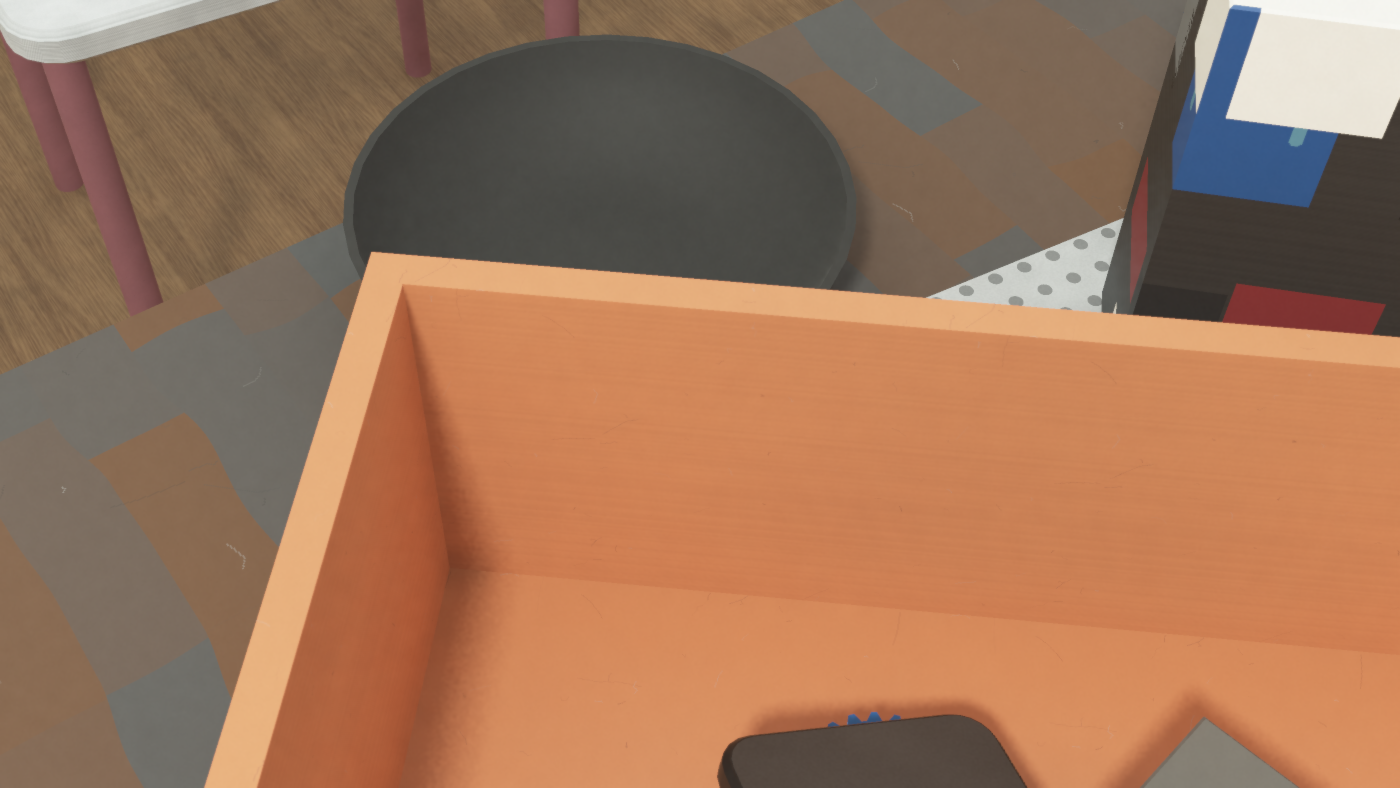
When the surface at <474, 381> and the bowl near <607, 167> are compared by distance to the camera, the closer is the surface at <474, 381>.
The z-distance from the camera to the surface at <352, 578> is 37.1 cm.
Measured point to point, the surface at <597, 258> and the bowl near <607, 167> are 4.2 cm apart.
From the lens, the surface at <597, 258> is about 56.3 cm away.
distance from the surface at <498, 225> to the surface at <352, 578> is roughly 22.4 cm
